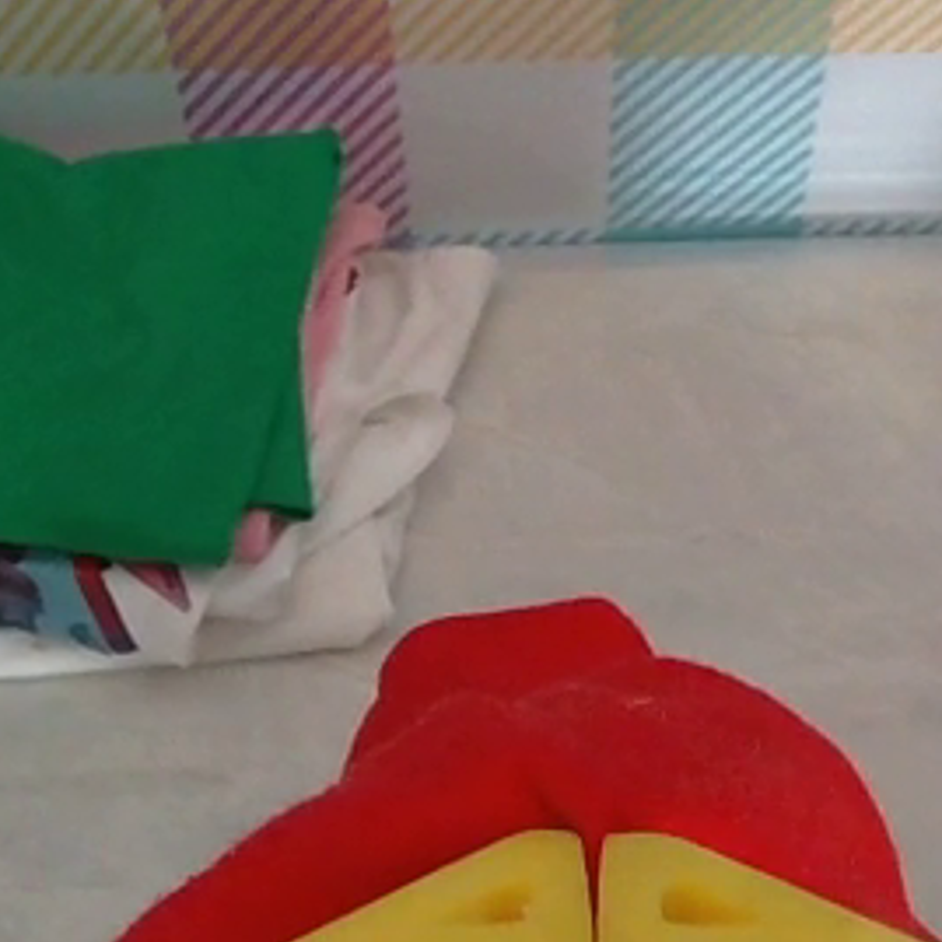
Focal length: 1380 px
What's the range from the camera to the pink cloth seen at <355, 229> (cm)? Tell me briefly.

Measured from the camera, the pink cloth seen at <355, 229> is 53.7 cm away.

